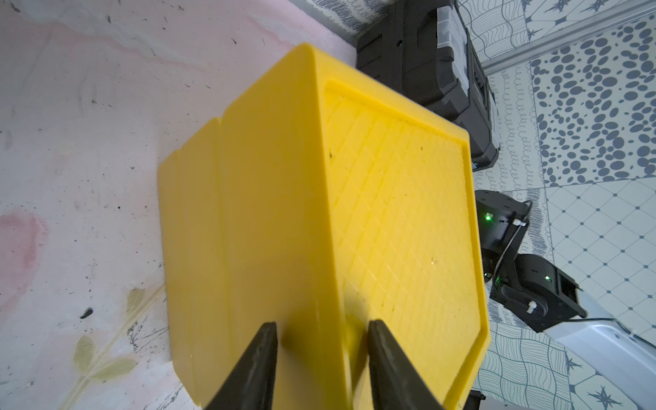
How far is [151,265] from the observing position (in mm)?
219

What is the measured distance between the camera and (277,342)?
98 mm

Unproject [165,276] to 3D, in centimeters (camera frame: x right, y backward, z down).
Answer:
(-15.6, -22.5, 6.4)

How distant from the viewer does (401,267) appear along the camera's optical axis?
11.7 centimetres

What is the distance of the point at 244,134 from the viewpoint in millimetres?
108

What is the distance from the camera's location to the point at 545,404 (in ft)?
2.301

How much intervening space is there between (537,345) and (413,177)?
0.905 metres

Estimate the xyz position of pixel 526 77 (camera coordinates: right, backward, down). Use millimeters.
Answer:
(586, -709, -354)

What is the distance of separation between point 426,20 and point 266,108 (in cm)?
45.7

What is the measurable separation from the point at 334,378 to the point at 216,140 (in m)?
0.120

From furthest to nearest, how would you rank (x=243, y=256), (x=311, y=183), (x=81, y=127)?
(x=81, y=127) → (x=243, y=256) → (x=311, y=183)

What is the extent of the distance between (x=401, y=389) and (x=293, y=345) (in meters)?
0.041

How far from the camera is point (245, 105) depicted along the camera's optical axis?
0.351 ft

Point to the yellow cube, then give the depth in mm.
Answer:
(390, 196), 115 mm

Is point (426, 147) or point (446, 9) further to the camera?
point (446, 9)

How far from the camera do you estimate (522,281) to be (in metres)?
0.313

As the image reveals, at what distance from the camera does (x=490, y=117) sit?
0.603 meters

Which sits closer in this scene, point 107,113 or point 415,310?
point 415,310
